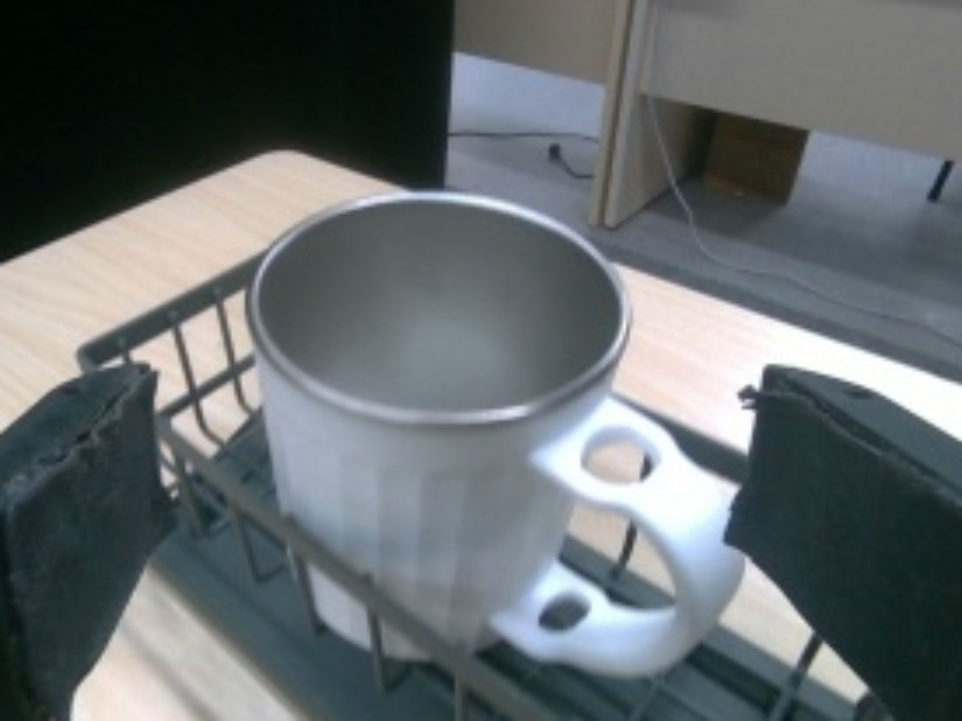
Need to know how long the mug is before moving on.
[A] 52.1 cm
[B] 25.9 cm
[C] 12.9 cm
C

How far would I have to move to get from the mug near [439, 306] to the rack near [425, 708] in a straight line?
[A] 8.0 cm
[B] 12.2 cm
B

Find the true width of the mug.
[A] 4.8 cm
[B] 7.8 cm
B

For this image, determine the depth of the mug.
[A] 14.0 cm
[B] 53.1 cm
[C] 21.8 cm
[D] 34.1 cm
C

